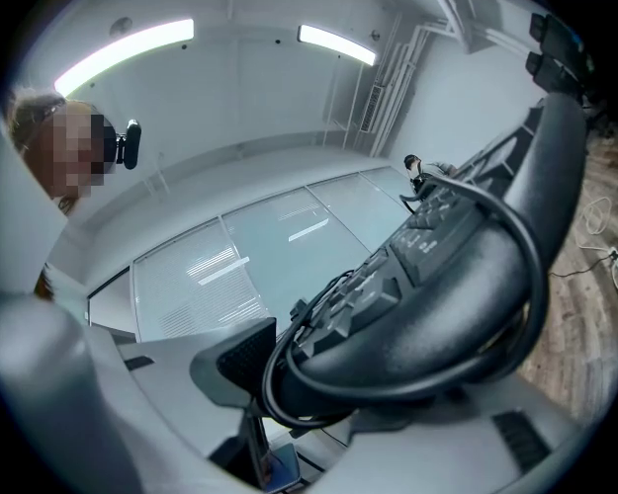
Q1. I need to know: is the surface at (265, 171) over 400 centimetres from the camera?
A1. No.

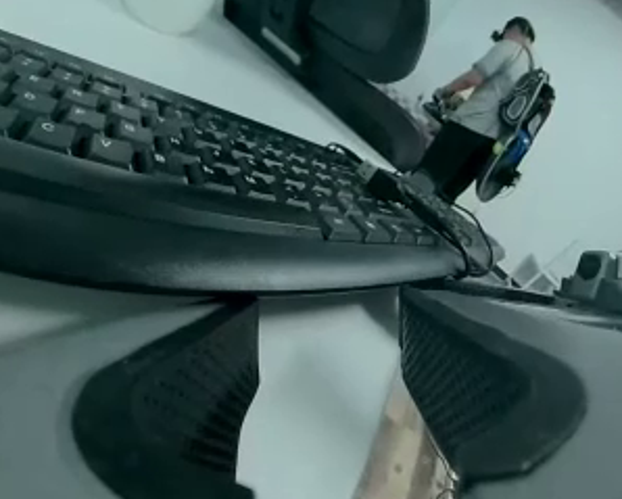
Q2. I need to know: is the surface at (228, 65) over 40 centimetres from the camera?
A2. No.

